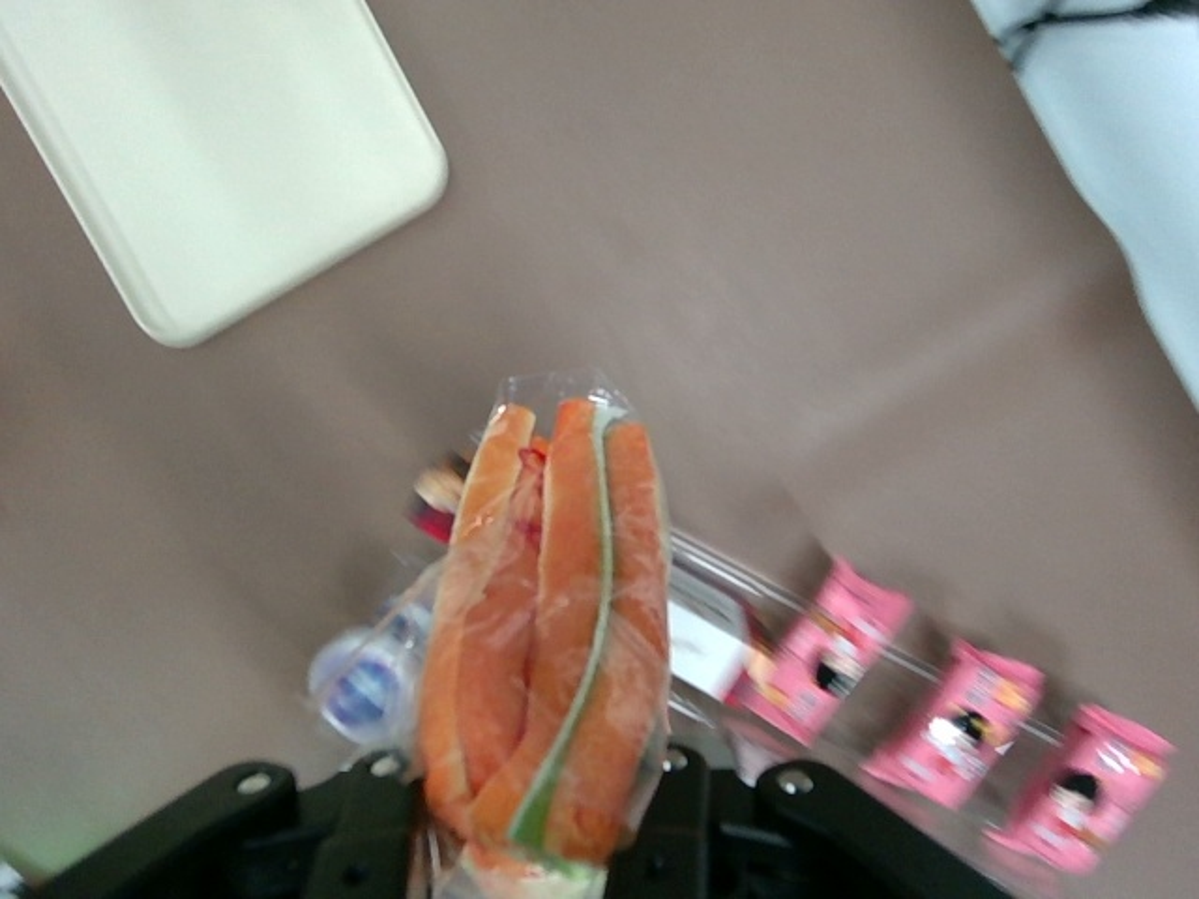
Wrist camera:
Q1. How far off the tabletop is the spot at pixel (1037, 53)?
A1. 1.7 cm

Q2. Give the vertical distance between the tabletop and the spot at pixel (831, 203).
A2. 0.0 cm

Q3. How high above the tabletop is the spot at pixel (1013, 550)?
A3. 0.0 cm

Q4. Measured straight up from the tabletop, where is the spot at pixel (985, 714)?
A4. 6.7 cm

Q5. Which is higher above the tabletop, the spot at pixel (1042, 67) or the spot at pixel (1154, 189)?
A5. the spot at pixel (1154, 189)

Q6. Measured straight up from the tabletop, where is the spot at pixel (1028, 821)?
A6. 6.0 cm

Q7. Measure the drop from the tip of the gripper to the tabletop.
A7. 38.7 cm

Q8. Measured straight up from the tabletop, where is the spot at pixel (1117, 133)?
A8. 3.9 cm

